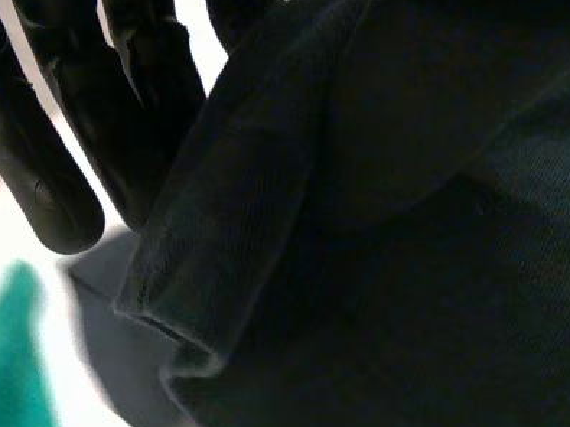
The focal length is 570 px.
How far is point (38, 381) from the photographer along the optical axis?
362 mm

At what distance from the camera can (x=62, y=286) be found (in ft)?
1.425

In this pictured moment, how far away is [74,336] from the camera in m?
0.378

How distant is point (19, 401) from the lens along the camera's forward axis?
0.355m

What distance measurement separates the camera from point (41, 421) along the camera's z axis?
0.337 m

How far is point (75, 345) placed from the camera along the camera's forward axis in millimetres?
372

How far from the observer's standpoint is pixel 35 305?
0.433 m
